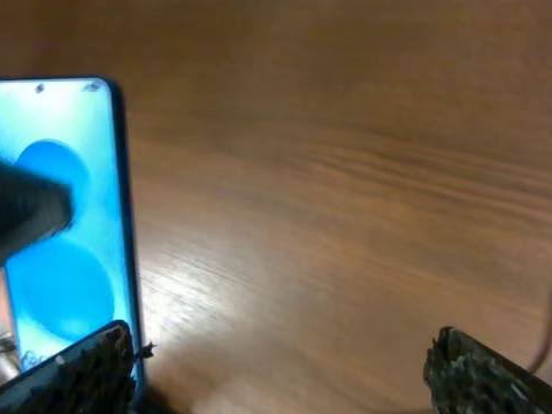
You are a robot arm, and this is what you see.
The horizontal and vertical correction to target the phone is one hundred six millimetres to the left and thirty-seven millimetres up.
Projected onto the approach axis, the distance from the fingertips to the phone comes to ninety-five millimetres.
